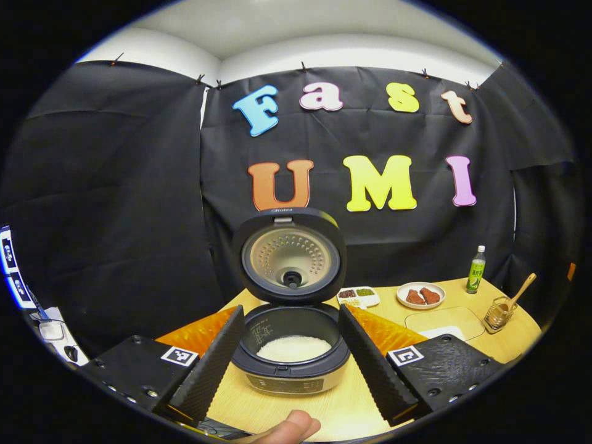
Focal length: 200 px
Depth estimate for the rice cooker at x=292, y=364, please.
a: 226 mm
b: 447 mm
a
How distant is the white rice box at x=441, y=331 from the divided dish at x=357, y=294?
a: 1533 mm
b: 371 mm
c: 3117 mm
d: 754 mm
b
How far back from the lens is the white rice box at x=441, y=331?
a: 352 mm
b: 191 mm
a
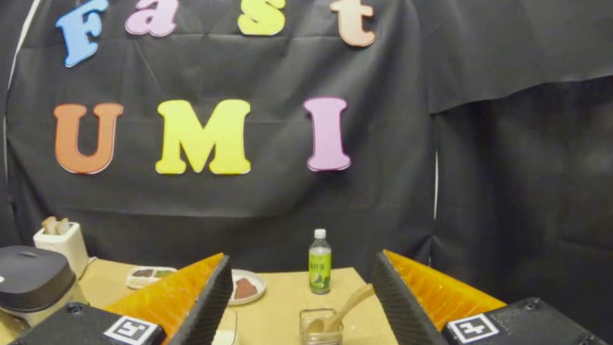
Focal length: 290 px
Depth estimate for the spot at x=57, y=209, please.
a: 361 mm
b: 1652 mm
c: 3533 mm
d: 772 mm
d
How distant is the spot at x=425, y=198 from the chopstick holder at x=320, y=336?
a: 837 mm
b: 1839 mm
c: 381 mm
a
How far back from the lens is the chopstick holder at x=320, y=336?
a: 841 mm
b: 441 mm
c: 122 mm
d: 232 mm
b
